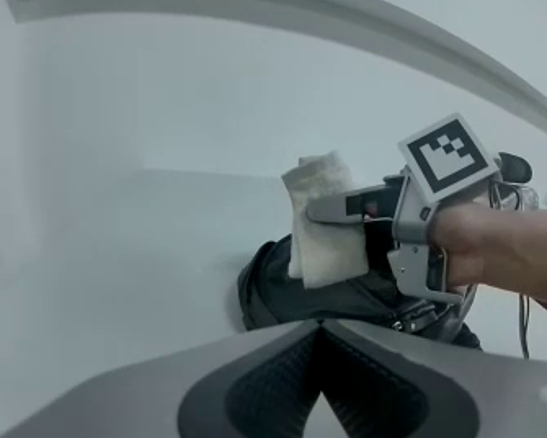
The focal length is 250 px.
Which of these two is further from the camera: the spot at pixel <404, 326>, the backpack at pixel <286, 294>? The backpack at pixel <286, 294>.
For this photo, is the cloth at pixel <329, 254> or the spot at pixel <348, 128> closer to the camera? The cloth at pixel <329, 254>.
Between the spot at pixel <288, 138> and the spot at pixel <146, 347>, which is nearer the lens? The spot at pixel <146, 347>.
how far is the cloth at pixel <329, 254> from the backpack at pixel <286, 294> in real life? 10.8 cm.
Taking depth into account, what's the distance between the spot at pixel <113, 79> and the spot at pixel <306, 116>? 75.0 cm.
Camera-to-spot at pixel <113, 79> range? 78.9 cm.
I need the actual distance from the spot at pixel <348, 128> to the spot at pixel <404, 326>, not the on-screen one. 89.1 cm.
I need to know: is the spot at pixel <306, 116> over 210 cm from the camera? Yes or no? No.
